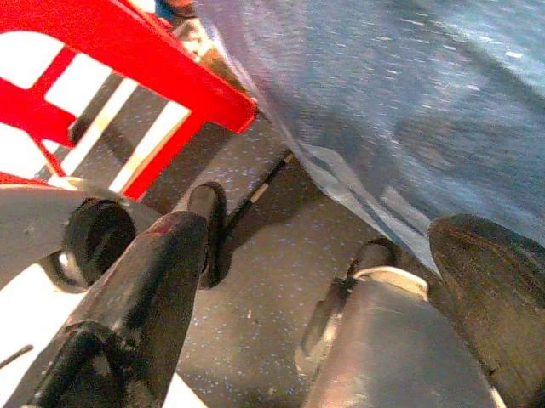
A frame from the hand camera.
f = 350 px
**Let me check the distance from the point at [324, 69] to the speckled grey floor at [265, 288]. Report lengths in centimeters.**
About 53.0 cm

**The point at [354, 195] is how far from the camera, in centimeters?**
About 30.0 cm

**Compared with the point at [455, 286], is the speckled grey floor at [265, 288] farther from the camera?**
Yes

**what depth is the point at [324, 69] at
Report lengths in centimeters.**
About 17.8 cm

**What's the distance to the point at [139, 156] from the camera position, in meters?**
About 0.732 m

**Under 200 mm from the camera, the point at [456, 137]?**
Yes

